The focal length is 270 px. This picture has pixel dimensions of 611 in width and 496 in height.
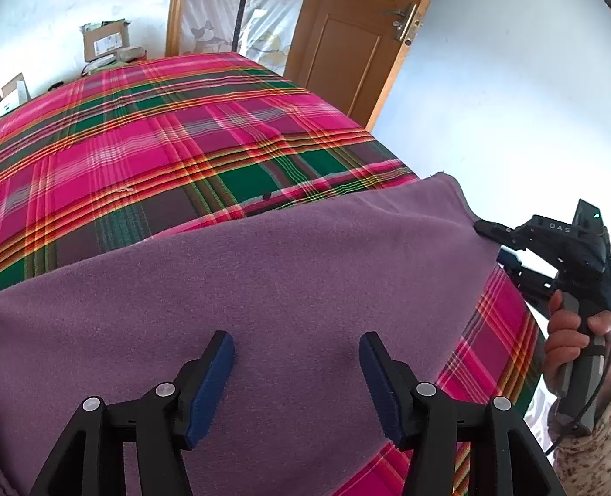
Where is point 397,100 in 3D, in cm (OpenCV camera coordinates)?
(46.5, -75.3, 116.3)

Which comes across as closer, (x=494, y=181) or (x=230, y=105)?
(x=230, y=105)

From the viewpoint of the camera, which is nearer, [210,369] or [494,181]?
[210,369]

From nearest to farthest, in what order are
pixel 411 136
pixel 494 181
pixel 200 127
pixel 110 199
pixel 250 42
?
pixel 110 199
pixel 200 127
pixel 494 181
pixel 411 136
pixel 250 42

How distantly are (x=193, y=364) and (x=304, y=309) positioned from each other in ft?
0.212

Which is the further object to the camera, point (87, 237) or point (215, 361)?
point (87, 237)

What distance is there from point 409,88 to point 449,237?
48.80 inches

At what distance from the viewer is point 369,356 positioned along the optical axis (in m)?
0.097

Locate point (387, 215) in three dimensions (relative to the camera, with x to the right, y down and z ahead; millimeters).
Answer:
(61, -25, 193)

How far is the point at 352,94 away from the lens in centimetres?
108.1

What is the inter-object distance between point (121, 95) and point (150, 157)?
0.204 m

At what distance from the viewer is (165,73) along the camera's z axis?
0.336 m

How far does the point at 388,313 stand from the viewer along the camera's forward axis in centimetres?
14.7

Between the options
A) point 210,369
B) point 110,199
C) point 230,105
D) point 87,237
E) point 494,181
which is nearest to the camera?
point 210,369

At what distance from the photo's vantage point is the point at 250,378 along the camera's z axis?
107mm

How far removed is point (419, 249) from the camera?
0.185 m

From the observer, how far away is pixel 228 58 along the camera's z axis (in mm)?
434

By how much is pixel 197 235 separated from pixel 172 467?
11.7 cm

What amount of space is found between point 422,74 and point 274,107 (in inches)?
44.57

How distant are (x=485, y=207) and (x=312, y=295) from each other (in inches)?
47.57

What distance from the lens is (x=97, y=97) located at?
26.1 cm

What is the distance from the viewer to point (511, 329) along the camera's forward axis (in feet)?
0.574

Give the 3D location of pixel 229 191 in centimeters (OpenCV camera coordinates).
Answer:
(-5.4, -4.1, 18.5)
